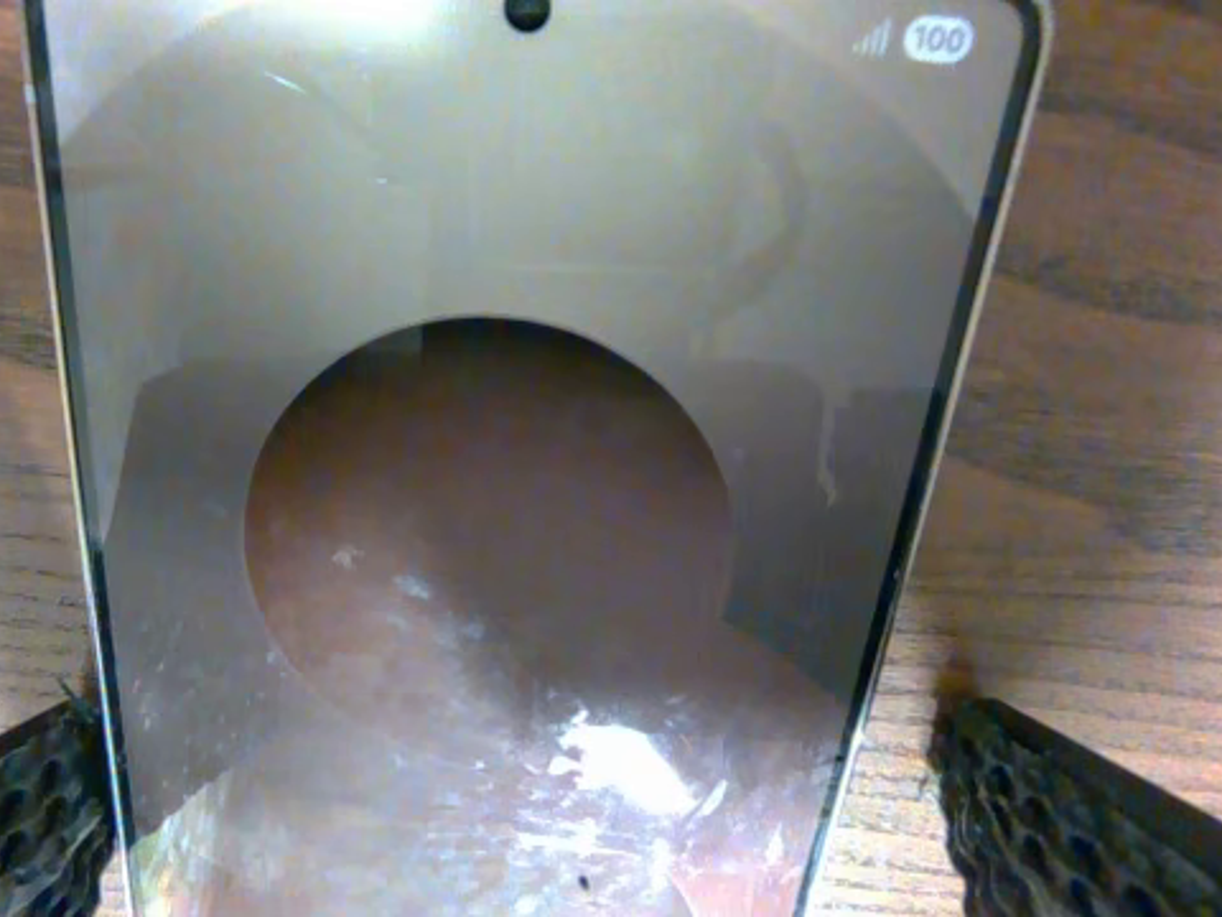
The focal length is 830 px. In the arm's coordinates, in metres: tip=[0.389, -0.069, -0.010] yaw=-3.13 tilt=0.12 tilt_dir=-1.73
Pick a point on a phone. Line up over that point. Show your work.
Phone: at (523, 263)
Spot straight below the gripper: (506, 752)
Gap right in the image: about 0.002 m
Gap up in the image: about 0.055 m
Image right, in the arm's axes = (cos(yaw), sin(yaw)) = (cos(-3.13), sin(-3.13)) = (-1.000, -0.012)
Image up, in the arm's axes = (-sin(yaw), cos(yaw)) = (0.012, -1.000)
Move = gap right * image right + gap up * image up = 0.002 * (-1.000, -0.012) + 0.055 * (0.012, -1.000) = (-0.001, -0.055) m
New position = tip + move = (0.389, -0.069) + (-0.001, -0.055) = (0.388, -0.124) m
Distance to move = sqrt((-0.001)^2 + (-0.055)^2) = 0.055 m
Lined up already (within 0.02 m)? 0.055 >= 0.02, so no
